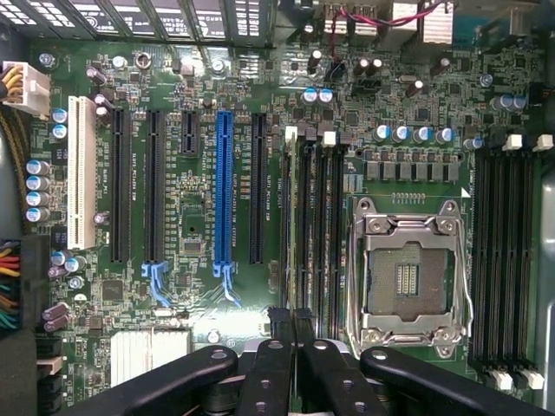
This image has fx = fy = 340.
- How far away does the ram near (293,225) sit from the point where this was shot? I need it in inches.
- 8.2 inches.
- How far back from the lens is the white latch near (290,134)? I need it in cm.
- 19.5 centimetres.
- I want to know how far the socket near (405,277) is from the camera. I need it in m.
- 0.217 metres.
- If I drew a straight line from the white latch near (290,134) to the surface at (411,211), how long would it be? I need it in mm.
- 93 millimetres.
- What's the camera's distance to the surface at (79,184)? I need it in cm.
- 19.2 centimetres.
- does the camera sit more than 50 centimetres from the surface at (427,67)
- Nope.
